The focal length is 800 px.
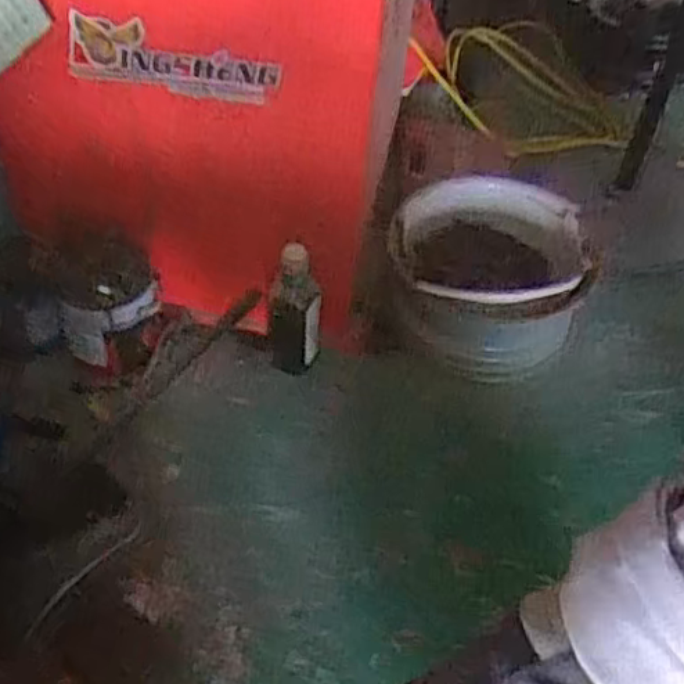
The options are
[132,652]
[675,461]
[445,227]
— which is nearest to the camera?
[132,652]

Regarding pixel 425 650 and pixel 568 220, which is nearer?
pixel 425 650

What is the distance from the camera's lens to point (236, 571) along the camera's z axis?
1.117 m

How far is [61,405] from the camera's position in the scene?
123.6 centimetres

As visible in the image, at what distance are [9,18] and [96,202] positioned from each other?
16.32 inches

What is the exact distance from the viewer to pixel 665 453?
4.311ft

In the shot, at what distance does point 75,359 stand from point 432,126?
3.014ft

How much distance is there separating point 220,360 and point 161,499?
0.906ft

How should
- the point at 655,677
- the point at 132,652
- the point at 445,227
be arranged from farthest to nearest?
the point at 445,227 → the point at 132,652 → the point at 655,677

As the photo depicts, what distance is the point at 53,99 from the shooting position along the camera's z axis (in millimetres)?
1231

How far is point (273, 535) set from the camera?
118.1cm

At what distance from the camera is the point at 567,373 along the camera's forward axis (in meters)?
1.384

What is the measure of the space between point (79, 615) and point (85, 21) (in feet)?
2.613

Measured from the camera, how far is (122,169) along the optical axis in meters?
1.386

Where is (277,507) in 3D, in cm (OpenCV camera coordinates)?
(-9.9, 25.5, 122.0)

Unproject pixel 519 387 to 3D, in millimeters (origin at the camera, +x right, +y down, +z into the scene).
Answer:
(297, 77, 1369)

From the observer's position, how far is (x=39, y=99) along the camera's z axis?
4.035 ft

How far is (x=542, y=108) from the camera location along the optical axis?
6.510 ft

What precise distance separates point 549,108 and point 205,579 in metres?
1.427

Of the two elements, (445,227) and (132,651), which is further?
(445,227)

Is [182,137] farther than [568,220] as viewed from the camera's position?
No

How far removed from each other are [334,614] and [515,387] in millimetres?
508

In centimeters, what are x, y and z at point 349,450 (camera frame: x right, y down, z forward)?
(1.2, 17.3, 127.0)
